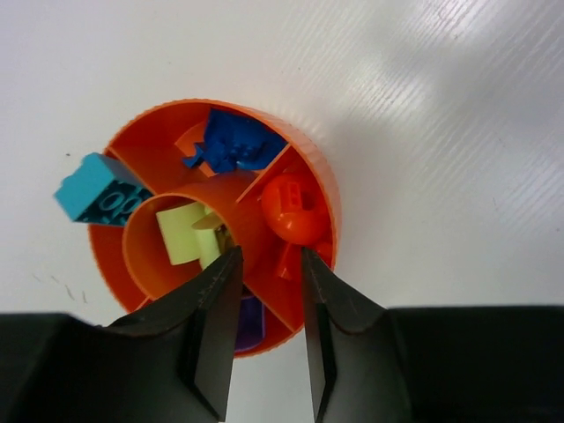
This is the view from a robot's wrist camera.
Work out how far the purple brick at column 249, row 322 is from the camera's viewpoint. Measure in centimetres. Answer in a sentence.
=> The range from the camera to the purple brick at column 249, row 322 is 19.9cm.
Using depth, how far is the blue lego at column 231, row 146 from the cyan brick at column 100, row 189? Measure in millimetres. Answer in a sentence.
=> In the real scene, the blue lego at column 231, row 146 and the cyan brick at column 100, row 189 are separated by 80mm, point to point.
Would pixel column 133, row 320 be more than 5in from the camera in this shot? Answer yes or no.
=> no
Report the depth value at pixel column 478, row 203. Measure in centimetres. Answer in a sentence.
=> The camera is separated from pixel column 478, row 203 by 24.2cm.
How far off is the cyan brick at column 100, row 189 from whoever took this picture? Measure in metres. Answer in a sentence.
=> The z-distance from the camera to the cyan brick at column 100, row 189 is 0.168m.
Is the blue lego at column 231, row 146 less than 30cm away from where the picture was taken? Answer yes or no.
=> yes
